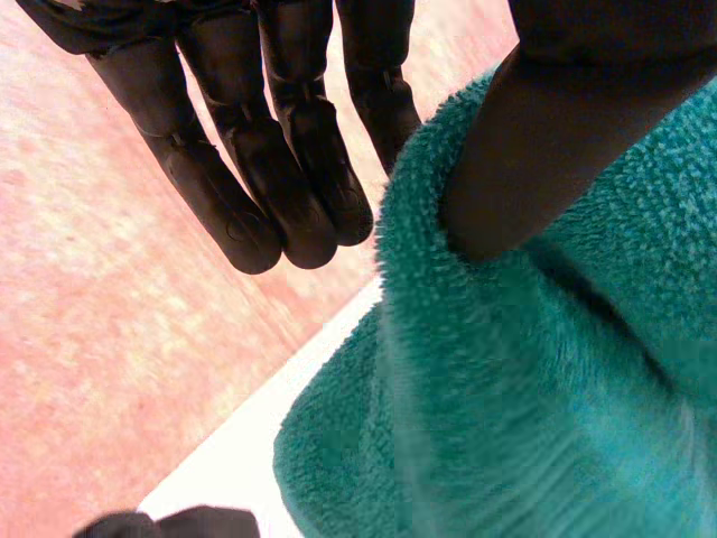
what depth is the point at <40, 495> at about 513 millimeters
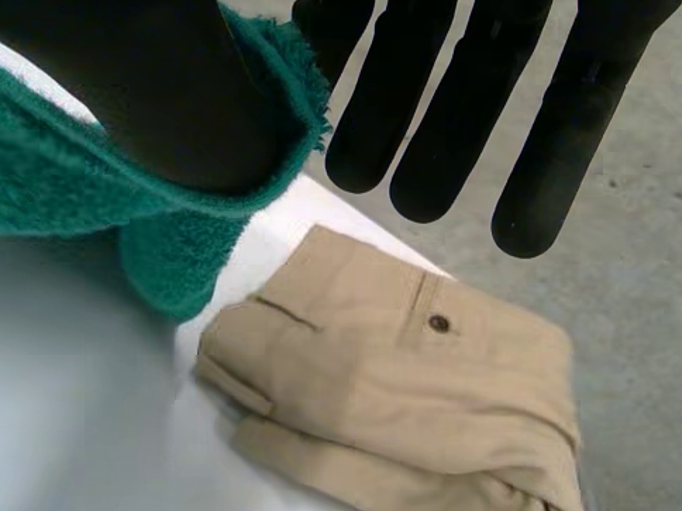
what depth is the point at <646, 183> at about 614 millimeters
